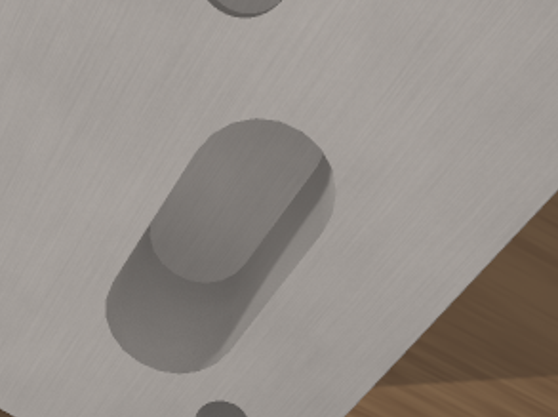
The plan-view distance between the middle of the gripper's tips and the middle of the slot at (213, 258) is 0.8 cm.
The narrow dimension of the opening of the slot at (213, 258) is 3.6 cm.
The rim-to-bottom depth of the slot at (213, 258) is 5.7 cm.
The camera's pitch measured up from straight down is 20°.
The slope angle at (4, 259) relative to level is 0°.
